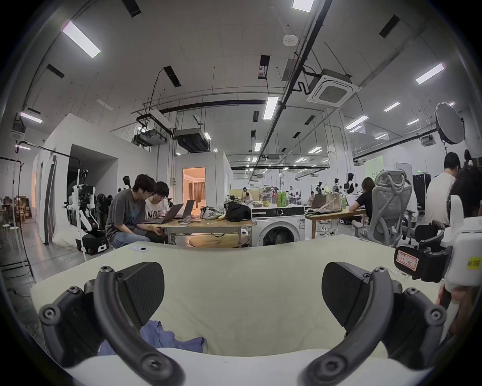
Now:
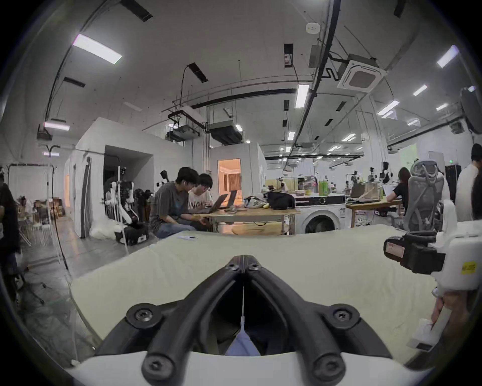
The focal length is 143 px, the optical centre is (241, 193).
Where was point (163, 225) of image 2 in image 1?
[118, 234]
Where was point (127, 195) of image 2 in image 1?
[88, 200]
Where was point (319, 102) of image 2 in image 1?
[288, 115]
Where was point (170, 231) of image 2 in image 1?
[124, 240]
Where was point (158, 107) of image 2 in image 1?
[128, 108]
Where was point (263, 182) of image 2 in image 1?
[228, 191]
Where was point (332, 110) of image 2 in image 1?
[300, 124]
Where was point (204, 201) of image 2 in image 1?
[160, 210]
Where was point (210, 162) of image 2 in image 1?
[175, 169]
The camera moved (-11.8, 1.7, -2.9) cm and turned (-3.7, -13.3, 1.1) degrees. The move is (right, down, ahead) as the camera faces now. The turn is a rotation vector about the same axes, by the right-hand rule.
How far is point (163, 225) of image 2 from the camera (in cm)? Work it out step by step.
Match in image 1: (118, 234)
Lens distortion: too large to triangulate
Estimated depth ≈ 133.9 cm
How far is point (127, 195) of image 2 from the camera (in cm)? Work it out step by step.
Match in image 1: (88, 200)
Lens distortion: too large to triangulate
Estimated depth ≈ 231.0 cm
